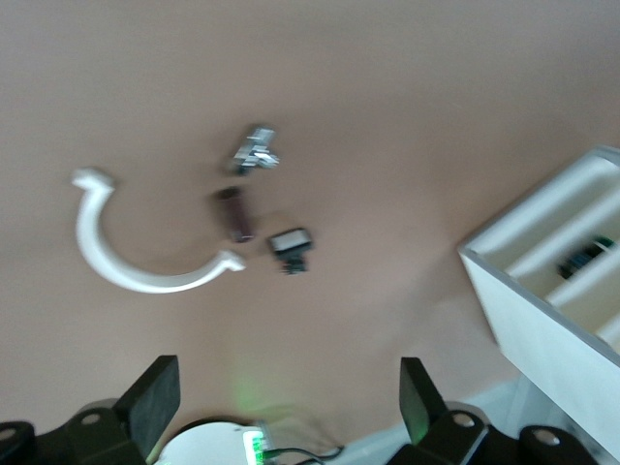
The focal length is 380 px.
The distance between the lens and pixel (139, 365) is 51.0 centimeters.
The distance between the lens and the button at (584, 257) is 55.8 centimeters.
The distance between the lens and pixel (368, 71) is 41.7 centimeters.
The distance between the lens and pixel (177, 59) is 35.2 centimeters.
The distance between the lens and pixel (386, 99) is 44.0 centimeters.
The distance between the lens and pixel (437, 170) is 51.5 centimeters.
